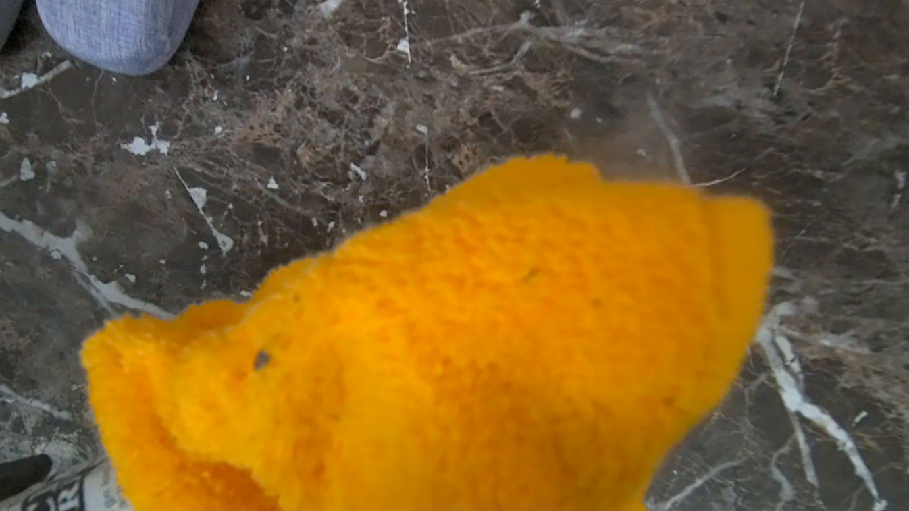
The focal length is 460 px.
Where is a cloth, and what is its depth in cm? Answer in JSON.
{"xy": [448, 333], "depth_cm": 6.4}
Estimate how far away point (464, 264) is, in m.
0.07
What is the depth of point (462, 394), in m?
0.06
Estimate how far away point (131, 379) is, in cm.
9.0
